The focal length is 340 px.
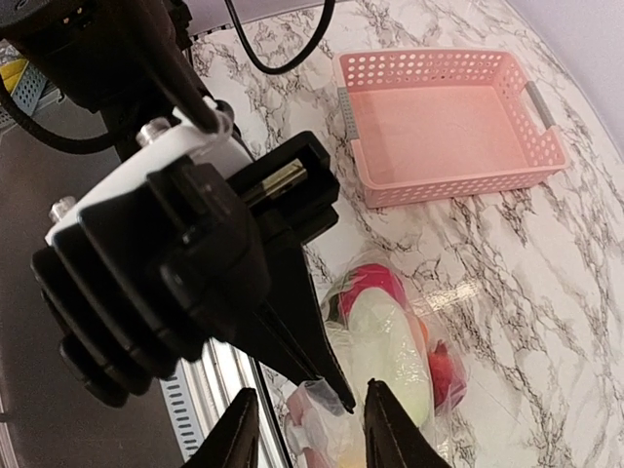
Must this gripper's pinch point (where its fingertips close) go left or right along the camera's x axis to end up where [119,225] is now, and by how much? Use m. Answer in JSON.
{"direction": "left", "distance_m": 0.029}

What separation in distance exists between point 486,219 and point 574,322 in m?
0.21

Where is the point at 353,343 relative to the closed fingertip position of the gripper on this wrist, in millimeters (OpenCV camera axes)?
(37, 34, 154)

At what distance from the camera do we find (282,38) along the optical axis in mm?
536

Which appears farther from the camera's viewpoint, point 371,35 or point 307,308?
point 371,35

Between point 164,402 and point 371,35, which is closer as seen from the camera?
point 164,402

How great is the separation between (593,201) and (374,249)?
38.9cm

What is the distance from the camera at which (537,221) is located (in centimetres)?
40.4

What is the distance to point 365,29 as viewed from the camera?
1.737 feet

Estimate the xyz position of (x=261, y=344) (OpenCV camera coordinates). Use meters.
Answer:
(-0.015, 0.041, 0.116)

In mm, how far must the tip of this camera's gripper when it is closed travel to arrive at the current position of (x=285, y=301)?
36

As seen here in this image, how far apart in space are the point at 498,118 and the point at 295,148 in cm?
48.2

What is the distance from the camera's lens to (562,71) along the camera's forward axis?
48.4 centimetres

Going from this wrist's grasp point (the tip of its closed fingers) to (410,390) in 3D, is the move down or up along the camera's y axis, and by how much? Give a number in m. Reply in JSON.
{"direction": "down", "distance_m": 0.063}

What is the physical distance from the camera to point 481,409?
341 mm

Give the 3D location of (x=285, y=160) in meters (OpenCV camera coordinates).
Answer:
(-0.007, -0.025, 0.119)

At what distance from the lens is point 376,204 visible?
40.3 centimetres

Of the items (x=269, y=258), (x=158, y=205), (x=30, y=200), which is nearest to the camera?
(x=158, y=205)

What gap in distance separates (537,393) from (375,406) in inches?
16.37

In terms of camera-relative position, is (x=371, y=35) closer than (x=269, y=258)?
No

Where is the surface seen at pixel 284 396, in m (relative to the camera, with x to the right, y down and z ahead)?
(-0.024, 0.196, 0.367)

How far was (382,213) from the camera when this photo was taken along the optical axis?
0.42m

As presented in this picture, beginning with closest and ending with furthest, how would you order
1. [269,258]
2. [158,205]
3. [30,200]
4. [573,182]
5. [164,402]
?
1. [158,205]
2. [269,258]
3. [164,402]
4. [573,182]
5. [30,200]

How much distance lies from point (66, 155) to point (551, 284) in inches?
32.20

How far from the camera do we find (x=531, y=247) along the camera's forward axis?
1.295 feet

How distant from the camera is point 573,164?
0.43 meters

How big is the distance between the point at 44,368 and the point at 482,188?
70.0cm
